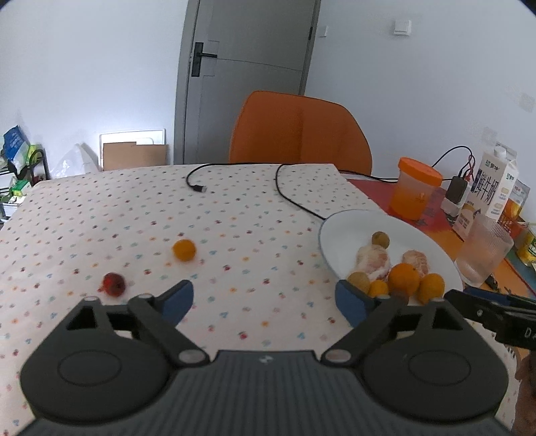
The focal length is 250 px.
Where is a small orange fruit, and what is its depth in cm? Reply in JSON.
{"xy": [185, 250], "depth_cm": 26.4}
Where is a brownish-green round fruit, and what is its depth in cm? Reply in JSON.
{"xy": [380, 238], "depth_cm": 32.3}
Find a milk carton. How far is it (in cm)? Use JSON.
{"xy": [481, 199], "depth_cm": 37.7}
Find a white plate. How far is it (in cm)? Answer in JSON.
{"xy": [347, 230], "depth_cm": 33.1}
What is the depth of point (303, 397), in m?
0.045
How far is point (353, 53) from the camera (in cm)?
109.0
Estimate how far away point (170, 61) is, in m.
1.233
